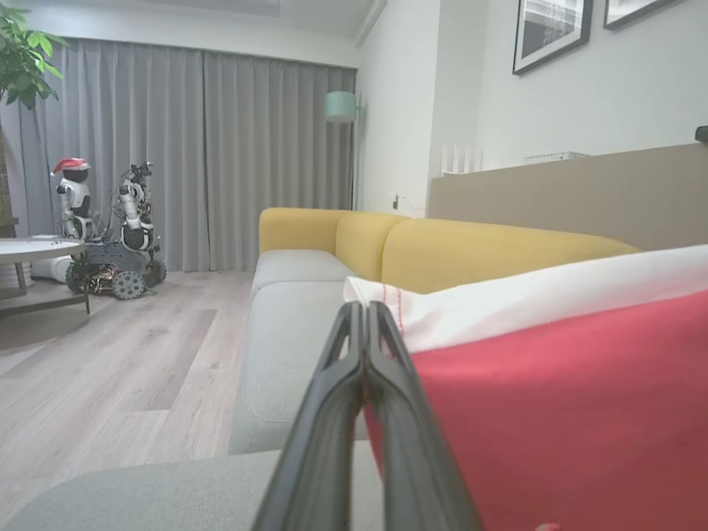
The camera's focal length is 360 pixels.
farther item, the pale wood-plank floor near x=75, y=383 vs pixel x=98, y=265: pixel x=98, y=265
pixel x=341, y=72 depth (from camera): 3.6 meters
straight-line distance the pale wood-plank floor near x=75, y=383 to pixel x=127, y=310: 1.0 meters
distance from camera to pixel x=127, y=310: 2.2 meters
camera-to-pixel x=261, y=221 distance: 2.9 meters
